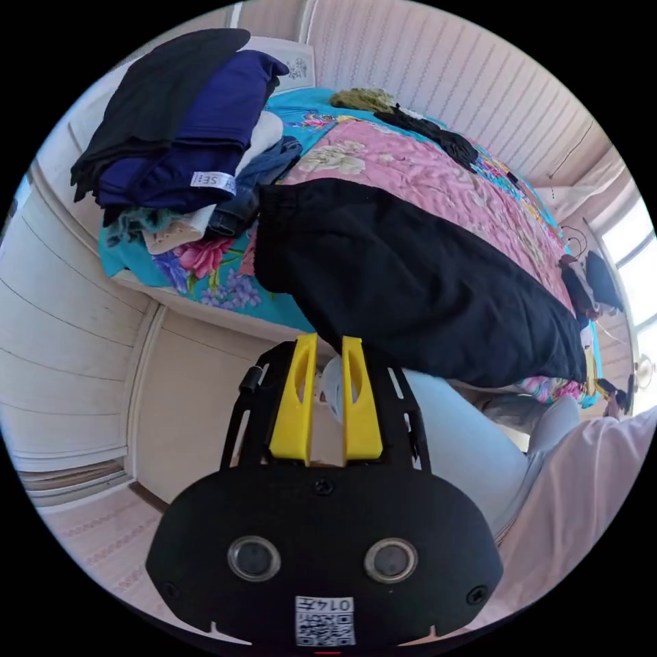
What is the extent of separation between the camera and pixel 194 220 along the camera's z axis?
198 millimetres

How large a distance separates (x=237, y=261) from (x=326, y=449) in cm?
83.5

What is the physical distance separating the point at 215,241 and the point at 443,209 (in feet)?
1.64

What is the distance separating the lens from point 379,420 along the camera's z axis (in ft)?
0.24

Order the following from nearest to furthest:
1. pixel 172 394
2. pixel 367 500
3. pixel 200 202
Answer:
pixel 367 500
pixel 200 202
pixel 172 394

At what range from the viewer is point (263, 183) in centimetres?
29.1

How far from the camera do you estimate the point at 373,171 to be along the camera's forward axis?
36.2 cm

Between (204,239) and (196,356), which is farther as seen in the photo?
(196,356)

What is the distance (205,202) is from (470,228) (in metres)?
0.54

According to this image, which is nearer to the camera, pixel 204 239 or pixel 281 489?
pixel 281 489

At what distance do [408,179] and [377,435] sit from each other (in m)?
0.58

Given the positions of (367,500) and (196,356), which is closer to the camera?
(367,500)

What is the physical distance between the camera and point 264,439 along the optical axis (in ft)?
0.21

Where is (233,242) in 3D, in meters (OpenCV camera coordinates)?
(-0.169, -0.163, 0.288)

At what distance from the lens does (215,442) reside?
0.78 meters

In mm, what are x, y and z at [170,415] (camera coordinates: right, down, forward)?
(-856, 422, 759)

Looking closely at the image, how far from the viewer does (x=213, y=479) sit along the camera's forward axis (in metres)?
0.04

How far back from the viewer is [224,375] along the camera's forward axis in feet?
2.74

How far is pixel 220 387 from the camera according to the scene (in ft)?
2.70

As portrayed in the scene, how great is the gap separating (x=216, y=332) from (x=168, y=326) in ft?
1.12

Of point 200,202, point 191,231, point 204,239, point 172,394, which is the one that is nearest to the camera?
point 200,202

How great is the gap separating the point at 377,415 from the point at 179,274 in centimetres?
42.1

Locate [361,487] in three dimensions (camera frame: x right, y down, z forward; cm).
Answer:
(0.9, 4.4, 4.6)
